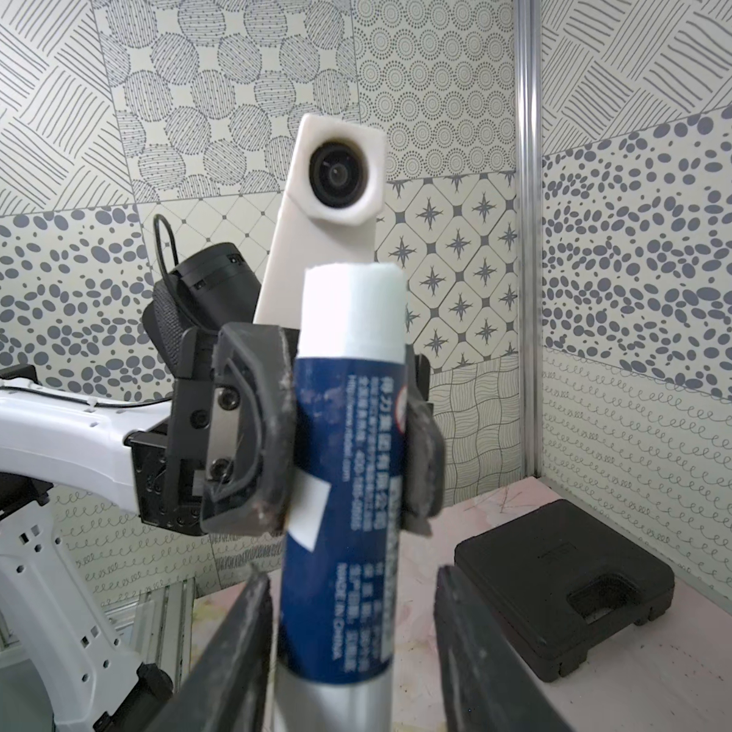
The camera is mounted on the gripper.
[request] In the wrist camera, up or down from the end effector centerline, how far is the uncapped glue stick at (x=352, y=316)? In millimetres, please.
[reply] up by 58
